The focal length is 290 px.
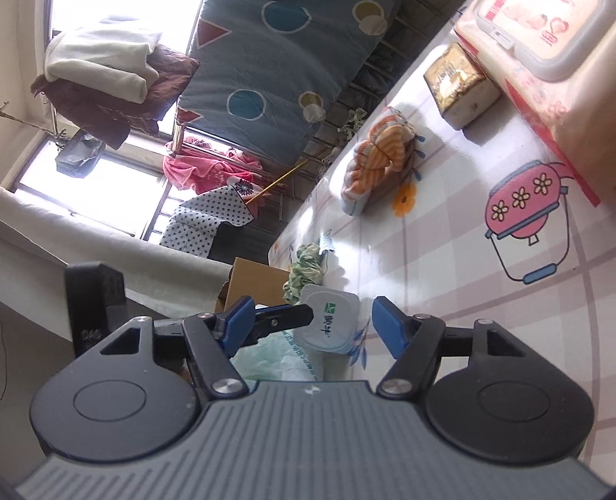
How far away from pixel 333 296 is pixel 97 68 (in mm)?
1219

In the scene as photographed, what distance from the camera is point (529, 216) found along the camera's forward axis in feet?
0.477

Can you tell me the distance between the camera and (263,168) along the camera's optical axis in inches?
82.32

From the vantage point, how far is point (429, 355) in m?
0.068

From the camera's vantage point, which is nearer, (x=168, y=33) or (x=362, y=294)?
(x=362, y=294)

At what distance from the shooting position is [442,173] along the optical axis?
23.3cm

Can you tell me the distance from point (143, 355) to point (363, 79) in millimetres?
1496

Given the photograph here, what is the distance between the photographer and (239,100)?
4.579 feet

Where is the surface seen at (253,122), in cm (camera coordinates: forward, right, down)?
(153.8, -35.5, -67.2)

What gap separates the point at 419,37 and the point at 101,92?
141.4 centimetres

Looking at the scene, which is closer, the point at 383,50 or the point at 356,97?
the point at 383,50

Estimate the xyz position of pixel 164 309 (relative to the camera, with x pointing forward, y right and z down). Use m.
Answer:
(0.943, -0.561, 0.264)

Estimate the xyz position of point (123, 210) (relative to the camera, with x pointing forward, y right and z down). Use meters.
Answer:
(1.988, -1.588, -0.240)

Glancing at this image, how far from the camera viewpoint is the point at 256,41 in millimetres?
1069

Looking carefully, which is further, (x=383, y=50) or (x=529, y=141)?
(x=383, y=50)

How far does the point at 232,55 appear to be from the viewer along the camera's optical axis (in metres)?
1.146

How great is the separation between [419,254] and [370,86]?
4.366 feet

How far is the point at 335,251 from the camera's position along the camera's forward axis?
39.0cm

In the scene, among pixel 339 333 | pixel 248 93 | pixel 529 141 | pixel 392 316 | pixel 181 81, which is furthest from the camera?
pixel 248 93

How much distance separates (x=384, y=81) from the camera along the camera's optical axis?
1.256 m

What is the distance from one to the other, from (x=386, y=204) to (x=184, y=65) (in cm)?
124.2

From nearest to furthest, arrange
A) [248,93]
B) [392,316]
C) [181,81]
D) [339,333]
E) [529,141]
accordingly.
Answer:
1. [392,316]
2. [529,141]
3. [339,333]
4. [181,81]
5. [248,93]

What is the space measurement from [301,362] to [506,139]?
27.9 centimetres
